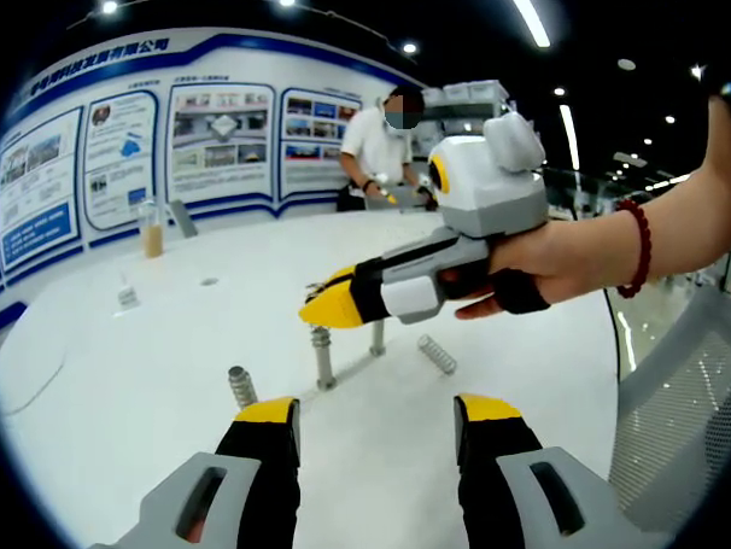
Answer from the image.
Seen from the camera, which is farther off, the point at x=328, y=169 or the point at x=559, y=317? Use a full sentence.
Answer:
Of the point at x=328, y=169 and the point at x=559, y=317, the one farther from the camera is the point at x=328, y=169.
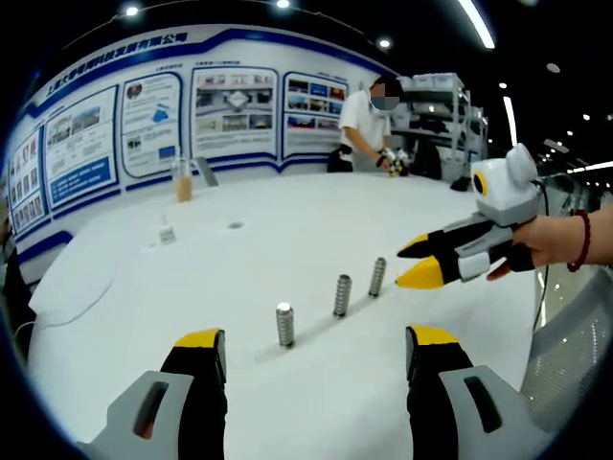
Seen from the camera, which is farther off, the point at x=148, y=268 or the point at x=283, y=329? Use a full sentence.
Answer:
Of the point at x=148, y=268 and the point at x=283, y=329, the one farther from the camera is the point at x=148, y=268.
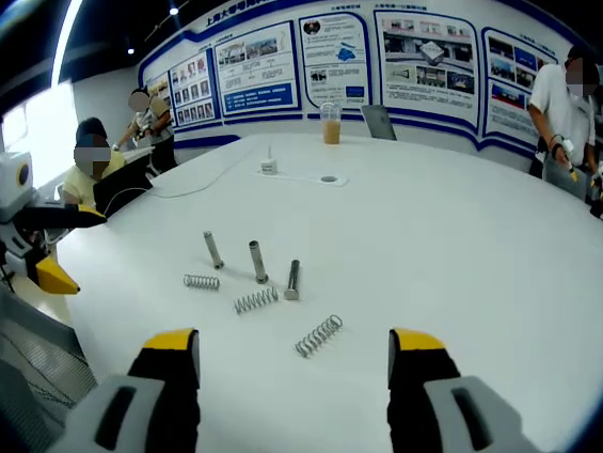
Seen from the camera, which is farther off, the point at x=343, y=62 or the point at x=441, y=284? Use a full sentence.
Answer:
Of the point at x=343, y=62 and the point at x=441, y=284, the one farther from the camera is the point at x=343, y=62.
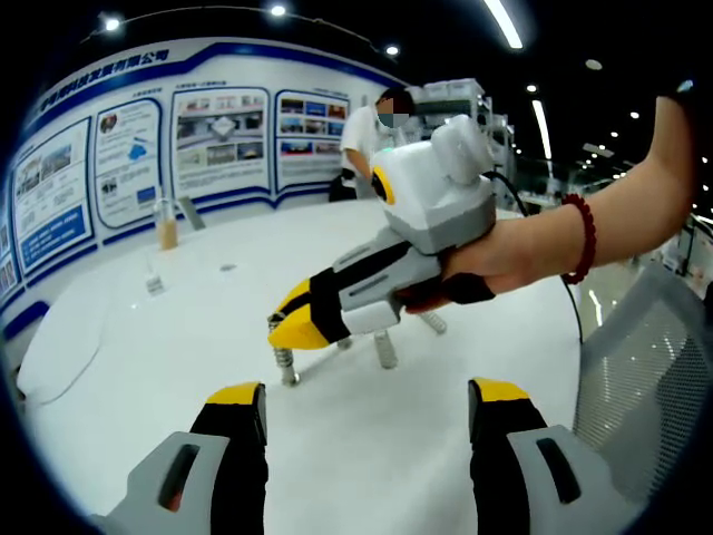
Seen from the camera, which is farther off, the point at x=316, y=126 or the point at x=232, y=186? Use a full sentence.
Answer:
Of the point at x=316, y=126 and the point at x=232, y=186, the one farther from the camera is the point at x=316, y=126.
